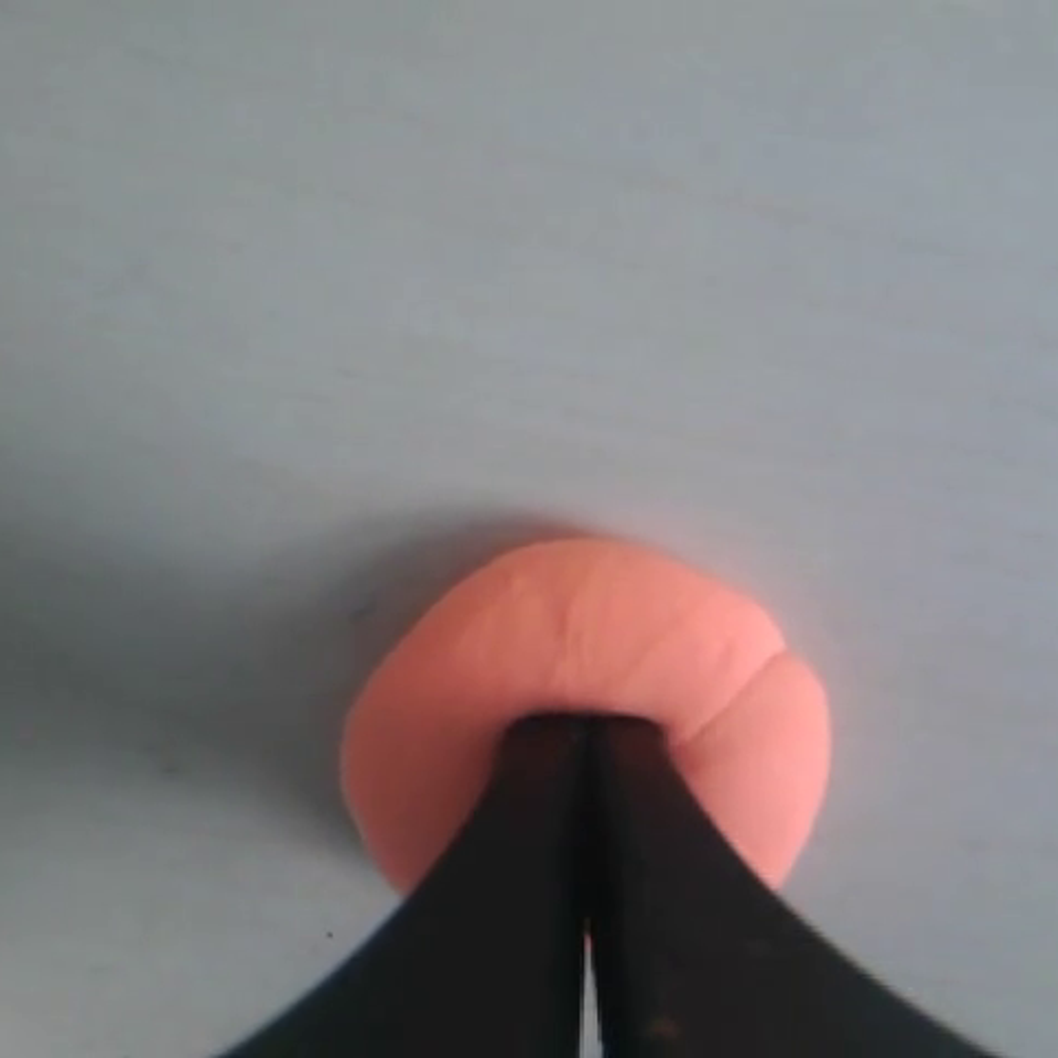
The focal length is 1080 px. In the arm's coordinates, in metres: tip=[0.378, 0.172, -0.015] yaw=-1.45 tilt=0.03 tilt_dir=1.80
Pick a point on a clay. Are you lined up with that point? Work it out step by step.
Clay: at (602, 649)
Going straight down, the gripper lands at: (591, 757)
Gap right in the picture ~ 0.001 m
Gap up in the picture ~ 0.019 m
Picture right, in the arm's axes = (cos(yaw), sin(yaw)) = (cos(-1.45), sin(-1.45)) = (0.121, -0.993)
Picture up, in the arm's axes = (-sin(yaw), cos(yaw)) = (0.993, 0.121)
Move = gap right * picture right + gap up * picture up = 0.001 * (0.121, -0.993) + 0.019 * (0.993, 0.121) = (0.019, 0.001) m
Goal = tip + move = (0.378, 0.172) + (0.019, 0.001) = (0.397, 0.173) m
Distance to move = sqrt(0.019**2 + 0.001**2) = 0.019 m
Lined up (within 0.02 m)? 0.019 < 0.02, so yes
